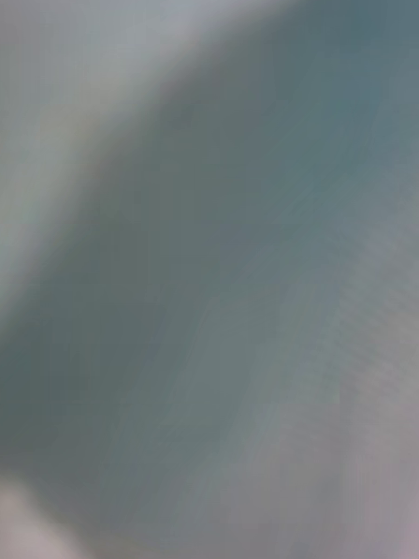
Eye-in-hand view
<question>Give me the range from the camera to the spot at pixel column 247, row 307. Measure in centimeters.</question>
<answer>Around 29.8 cm</answer>
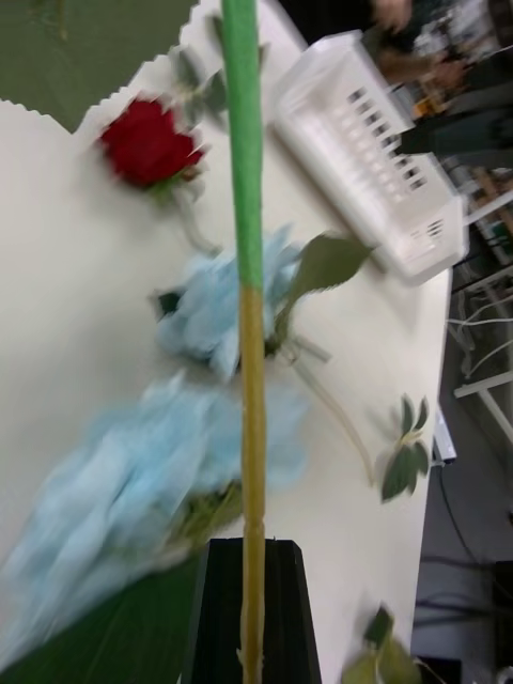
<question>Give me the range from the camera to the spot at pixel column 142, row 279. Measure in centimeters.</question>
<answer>Around 34.0 cm</answer>
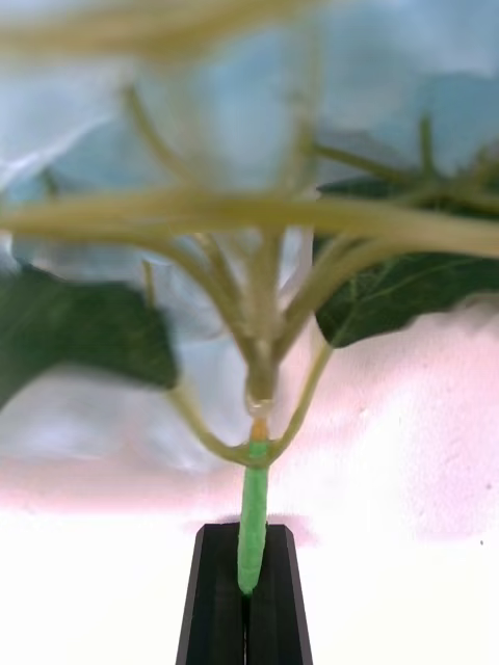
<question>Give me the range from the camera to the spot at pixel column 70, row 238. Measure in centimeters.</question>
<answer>Around 8.9 cm</answer>
